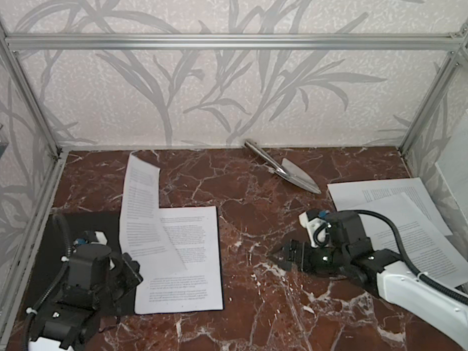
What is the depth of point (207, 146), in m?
1.268
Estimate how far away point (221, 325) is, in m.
0.873
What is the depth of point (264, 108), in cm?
116.6
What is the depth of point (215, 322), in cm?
87.7
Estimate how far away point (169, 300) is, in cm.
90.1
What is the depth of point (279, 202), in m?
1.103
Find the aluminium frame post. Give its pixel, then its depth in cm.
(45, 128), 117.4 cm
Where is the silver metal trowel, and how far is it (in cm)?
(289, 169), 116.8 cm
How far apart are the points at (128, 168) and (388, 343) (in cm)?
71.6
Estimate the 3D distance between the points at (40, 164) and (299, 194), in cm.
84.1
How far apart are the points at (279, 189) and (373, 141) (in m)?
0.412
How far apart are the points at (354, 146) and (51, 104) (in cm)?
99.7
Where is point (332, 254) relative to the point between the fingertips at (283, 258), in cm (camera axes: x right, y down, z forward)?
7.9, -3.3, -11.7
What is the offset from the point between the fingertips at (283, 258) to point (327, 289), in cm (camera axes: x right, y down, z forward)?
12.1, 8.9, 5.6
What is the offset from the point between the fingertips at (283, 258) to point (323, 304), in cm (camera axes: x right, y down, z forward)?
10.3, 11.9, 3.1
